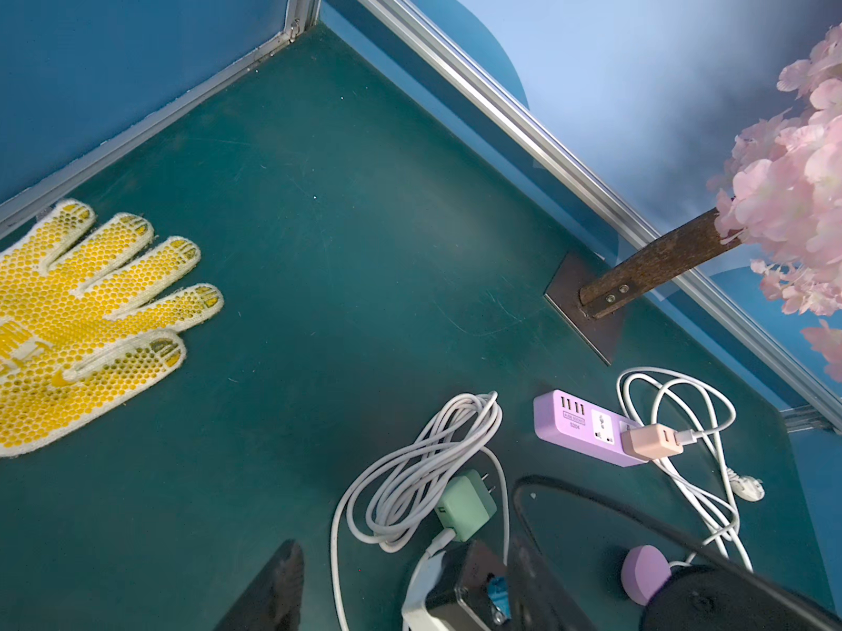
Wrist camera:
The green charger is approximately 1.9 inches in width.
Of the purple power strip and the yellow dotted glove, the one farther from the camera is the purple power strip.
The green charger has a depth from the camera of 11.6 inches.
